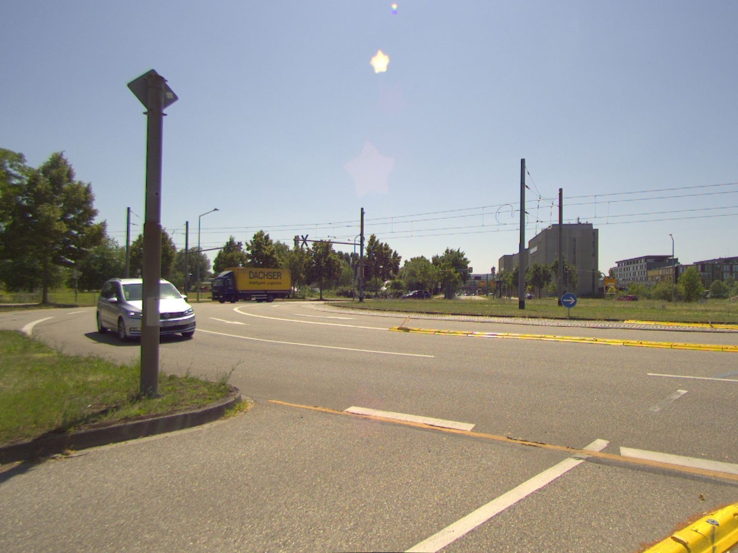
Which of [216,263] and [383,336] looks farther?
[216,263]

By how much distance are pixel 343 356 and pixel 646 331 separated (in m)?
9.59

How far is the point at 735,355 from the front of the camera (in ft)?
18.6

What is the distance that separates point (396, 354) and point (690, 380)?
16.0 feet

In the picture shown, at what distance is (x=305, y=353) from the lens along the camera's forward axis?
363 inches

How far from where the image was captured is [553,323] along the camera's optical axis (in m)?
15.7

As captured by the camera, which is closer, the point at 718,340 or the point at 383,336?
the point at 718,340

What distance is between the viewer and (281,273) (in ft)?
175

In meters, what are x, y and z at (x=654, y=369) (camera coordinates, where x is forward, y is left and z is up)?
(7.53, -4.85, -1.52)

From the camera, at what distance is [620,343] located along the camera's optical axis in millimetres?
10610

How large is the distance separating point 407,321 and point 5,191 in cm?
3291

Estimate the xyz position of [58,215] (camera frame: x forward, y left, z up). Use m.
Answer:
(35.71, 23.71, 4.45)

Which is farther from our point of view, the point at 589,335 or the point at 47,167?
the point at 47,167

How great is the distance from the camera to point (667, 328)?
13853 mm

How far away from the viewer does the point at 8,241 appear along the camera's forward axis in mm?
33061

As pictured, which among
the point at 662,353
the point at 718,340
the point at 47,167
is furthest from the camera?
the point at 47,167

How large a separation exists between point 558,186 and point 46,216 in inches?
1459

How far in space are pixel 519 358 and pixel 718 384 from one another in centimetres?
310

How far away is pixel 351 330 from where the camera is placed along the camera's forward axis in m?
13.4

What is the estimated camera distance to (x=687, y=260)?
72896 mm

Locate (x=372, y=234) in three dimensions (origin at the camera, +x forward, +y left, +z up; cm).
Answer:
(7527, -60, 660)

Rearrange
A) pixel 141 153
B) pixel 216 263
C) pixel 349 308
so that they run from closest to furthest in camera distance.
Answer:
pixel 141 153 < pixel 349 308 < pixel 216 263

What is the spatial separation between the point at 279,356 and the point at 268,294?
4407cm
